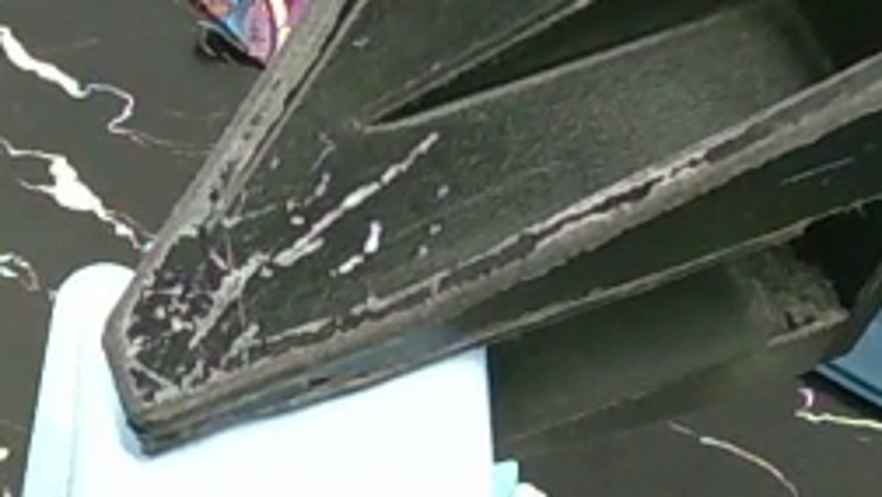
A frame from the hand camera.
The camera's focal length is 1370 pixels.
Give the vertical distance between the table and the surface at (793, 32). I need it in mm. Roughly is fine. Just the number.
255
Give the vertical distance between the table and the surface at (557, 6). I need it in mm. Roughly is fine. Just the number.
258
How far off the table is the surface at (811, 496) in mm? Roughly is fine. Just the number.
0
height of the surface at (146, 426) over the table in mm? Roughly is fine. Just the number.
237
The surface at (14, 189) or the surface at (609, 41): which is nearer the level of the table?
surface at (14, 189)
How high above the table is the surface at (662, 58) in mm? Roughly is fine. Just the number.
254
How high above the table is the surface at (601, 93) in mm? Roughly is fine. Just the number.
253
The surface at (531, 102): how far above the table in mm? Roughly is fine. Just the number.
252
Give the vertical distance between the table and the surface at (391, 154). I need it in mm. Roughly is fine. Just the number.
249
